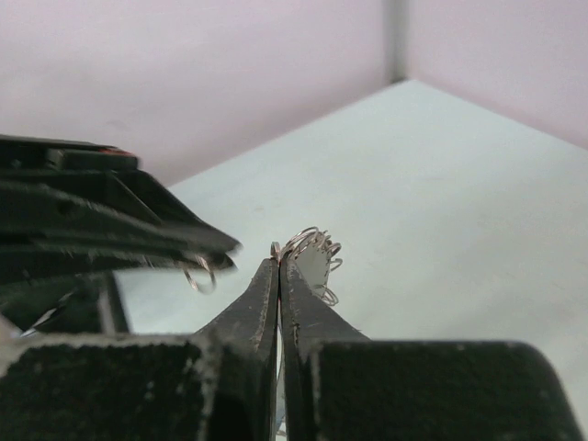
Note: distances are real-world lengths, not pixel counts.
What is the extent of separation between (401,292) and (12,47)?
0.65 meters

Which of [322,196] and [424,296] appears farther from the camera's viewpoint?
[322,196]

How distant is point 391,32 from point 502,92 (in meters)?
0.28

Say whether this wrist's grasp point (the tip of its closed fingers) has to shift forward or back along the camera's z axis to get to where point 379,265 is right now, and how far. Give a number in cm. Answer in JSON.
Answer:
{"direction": "forward", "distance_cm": 36.7}

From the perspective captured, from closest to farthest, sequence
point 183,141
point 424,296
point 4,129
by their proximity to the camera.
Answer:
point 424,296 < point 4,129 < point 183,141

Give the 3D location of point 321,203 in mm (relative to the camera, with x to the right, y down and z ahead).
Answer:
(42, -27, 624)

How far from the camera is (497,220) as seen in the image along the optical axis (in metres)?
0.54

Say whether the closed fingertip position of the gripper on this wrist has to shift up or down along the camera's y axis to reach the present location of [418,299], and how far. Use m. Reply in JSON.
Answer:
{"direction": "down", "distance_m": 0.075}

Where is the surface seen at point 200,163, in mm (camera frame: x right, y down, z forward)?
(-194, -117, 816)

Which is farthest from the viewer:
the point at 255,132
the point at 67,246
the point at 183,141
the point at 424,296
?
the point at 255,132

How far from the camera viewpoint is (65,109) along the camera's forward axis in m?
0.64

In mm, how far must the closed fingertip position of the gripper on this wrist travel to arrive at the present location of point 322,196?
493

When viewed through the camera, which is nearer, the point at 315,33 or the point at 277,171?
the point at 277,171

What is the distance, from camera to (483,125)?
2.291ft

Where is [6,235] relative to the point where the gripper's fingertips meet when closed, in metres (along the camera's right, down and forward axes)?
(-0.118, -0.011, 0.015)

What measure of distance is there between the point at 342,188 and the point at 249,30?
345 millimetres

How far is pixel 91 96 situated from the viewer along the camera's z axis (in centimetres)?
64.9

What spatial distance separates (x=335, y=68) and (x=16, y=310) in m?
0.72

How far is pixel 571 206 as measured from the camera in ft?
1.75

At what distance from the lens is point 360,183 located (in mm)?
643

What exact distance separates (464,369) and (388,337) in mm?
434

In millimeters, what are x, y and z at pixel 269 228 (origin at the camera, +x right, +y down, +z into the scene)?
(-38, 12, 602)

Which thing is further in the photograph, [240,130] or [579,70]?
[240,130]

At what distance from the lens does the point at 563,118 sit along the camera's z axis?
0.63 metres

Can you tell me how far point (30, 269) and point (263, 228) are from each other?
43.9 cm

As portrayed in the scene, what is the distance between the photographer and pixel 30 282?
6.80 inches

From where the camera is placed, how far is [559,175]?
0.58 metres
